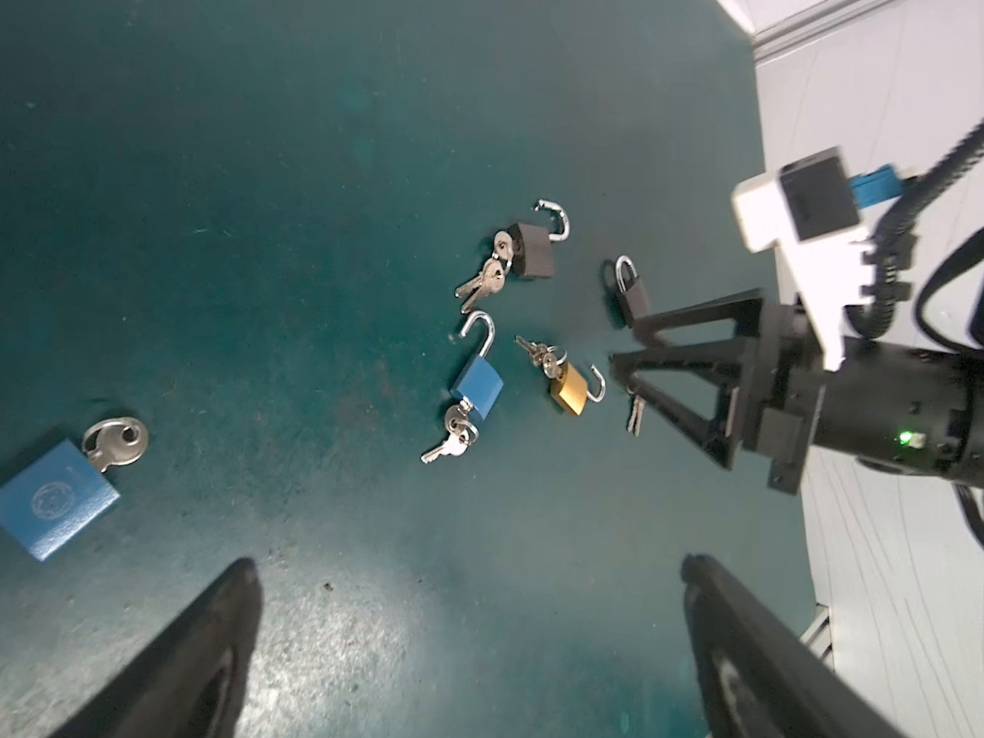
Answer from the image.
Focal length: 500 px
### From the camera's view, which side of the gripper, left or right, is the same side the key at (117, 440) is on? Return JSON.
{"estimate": "left"}

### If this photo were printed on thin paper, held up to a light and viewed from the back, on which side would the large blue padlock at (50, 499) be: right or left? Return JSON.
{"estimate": "right"}

